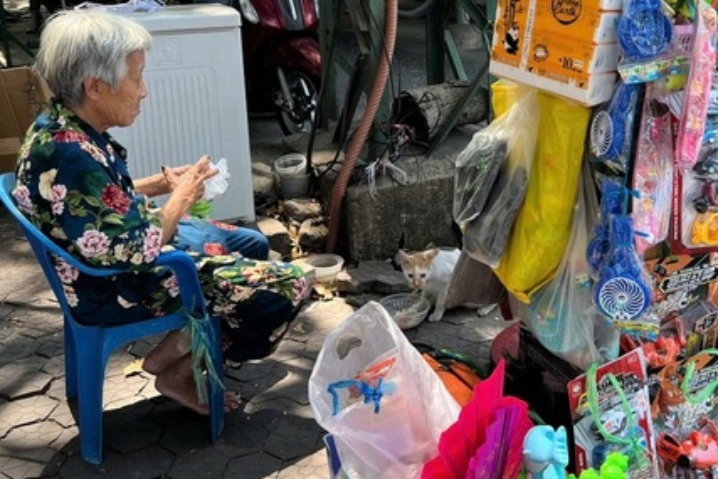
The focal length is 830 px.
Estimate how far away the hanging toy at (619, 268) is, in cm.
212.3
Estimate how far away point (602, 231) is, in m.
2.176
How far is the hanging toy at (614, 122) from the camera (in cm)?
212.7
